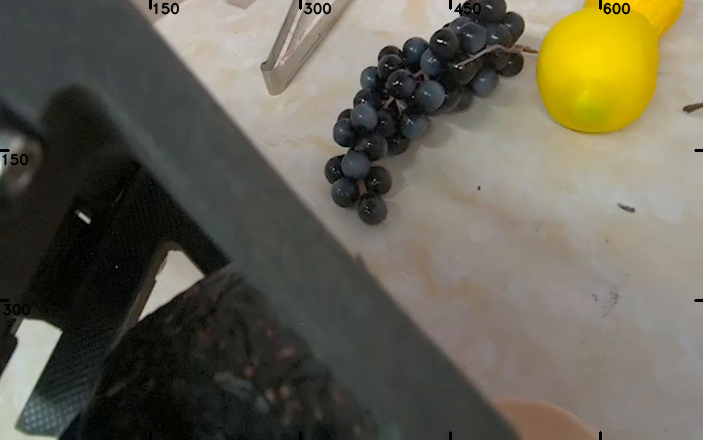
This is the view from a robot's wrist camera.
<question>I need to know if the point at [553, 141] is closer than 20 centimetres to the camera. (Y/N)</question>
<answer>N</answer>
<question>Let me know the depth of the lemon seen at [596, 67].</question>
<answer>31.3 centimetres</answer>
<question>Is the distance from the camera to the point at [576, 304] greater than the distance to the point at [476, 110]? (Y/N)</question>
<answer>N</answer>
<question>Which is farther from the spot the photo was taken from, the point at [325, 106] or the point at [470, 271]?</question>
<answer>the point at [325, 106]</answer>
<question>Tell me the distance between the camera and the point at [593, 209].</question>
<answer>32.7 centimetres</answer>
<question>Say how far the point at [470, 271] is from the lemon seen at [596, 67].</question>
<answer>12.9 centimetres</answer>
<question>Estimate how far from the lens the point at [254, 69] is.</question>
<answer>44.8 centimetres</answer>
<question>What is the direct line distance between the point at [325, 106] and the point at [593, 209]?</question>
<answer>19.1 centimetres</answer>
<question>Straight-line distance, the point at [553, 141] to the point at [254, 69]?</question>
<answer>24.6 centimetres</answer>
